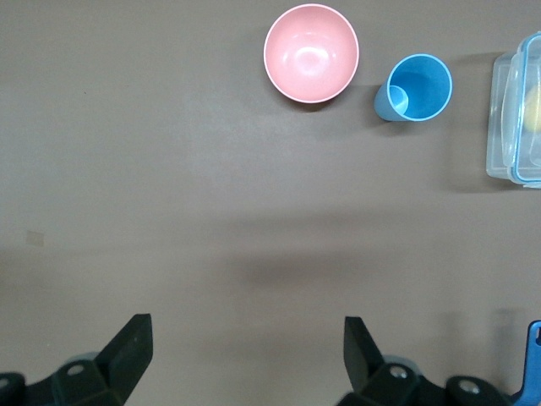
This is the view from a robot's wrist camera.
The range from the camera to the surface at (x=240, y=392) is 58.3 cm.
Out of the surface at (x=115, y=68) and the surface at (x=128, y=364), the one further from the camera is the surface at (x=115, y=68).
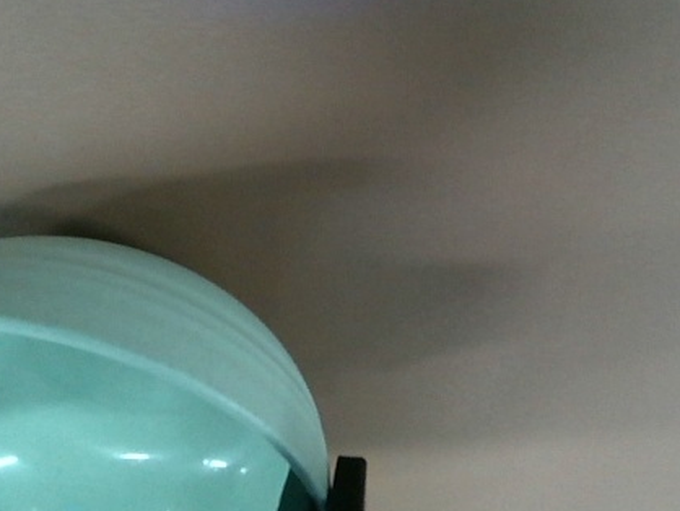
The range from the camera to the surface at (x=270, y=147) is 15.3 cm.
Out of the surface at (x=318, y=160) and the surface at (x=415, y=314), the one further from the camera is the surface at (x=415, y=314).
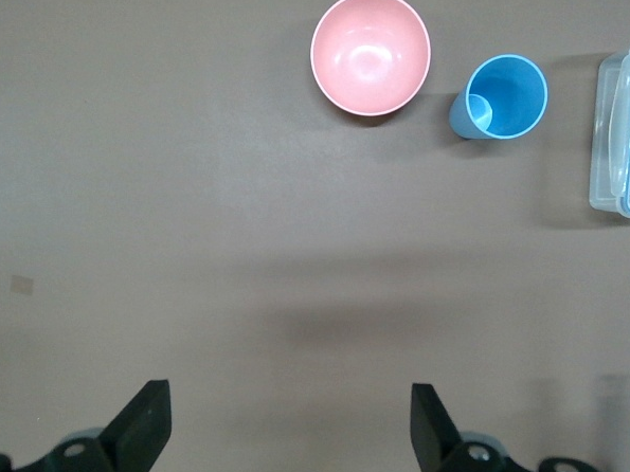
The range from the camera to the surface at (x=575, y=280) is 53.5 cm.
